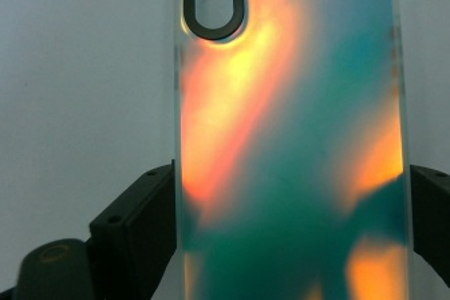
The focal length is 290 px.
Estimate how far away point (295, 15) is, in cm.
8.6
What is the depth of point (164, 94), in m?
0.108
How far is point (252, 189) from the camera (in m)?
0.086
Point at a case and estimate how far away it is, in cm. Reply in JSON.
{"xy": [292, 166], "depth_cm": 8.6}
